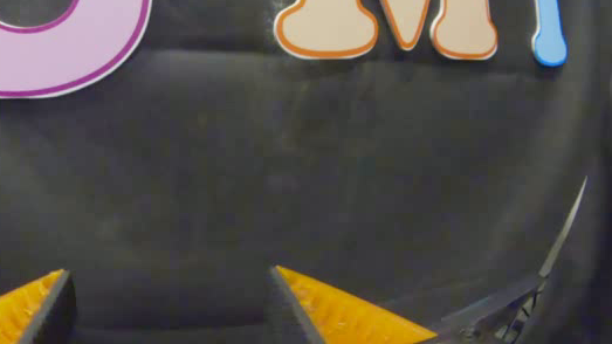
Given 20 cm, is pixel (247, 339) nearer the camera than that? no
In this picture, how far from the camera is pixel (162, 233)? 34.8 cm
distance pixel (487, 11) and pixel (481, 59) 7.3 cm
